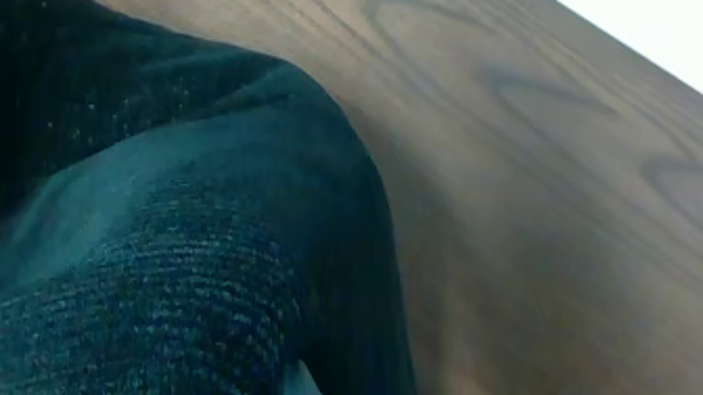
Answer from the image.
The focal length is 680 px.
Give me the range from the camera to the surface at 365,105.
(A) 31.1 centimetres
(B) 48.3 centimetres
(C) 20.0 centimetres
(B) 48.3 centimetres
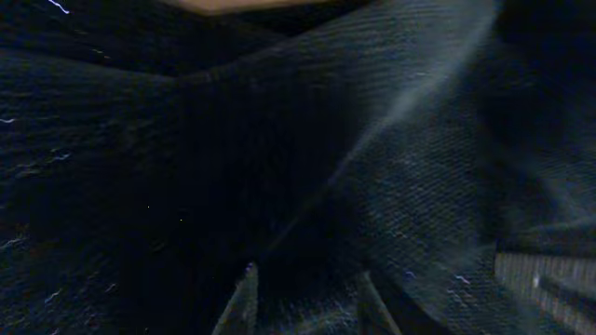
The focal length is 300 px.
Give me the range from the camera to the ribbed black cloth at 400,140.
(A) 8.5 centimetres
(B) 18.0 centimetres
(B) 18.0 centimetres
